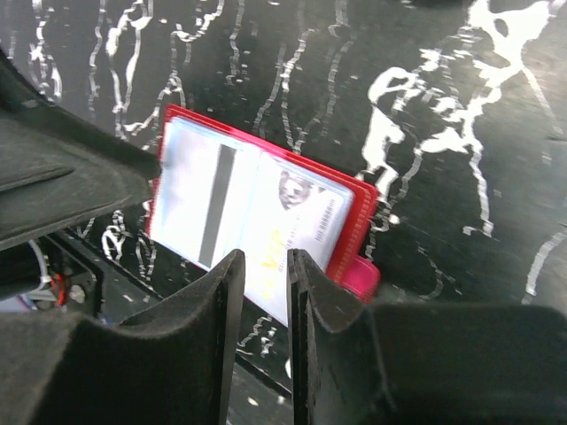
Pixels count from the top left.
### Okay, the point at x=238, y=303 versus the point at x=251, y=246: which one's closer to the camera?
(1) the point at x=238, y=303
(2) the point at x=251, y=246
1

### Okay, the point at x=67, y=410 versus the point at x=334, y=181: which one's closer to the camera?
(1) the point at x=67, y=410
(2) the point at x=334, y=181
1

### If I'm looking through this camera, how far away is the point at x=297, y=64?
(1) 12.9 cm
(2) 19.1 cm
2

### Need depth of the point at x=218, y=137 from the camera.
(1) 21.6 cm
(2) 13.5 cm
1

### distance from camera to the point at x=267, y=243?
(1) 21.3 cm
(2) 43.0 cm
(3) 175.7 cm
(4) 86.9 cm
1

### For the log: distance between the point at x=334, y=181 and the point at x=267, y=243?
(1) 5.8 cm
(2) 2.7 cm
1

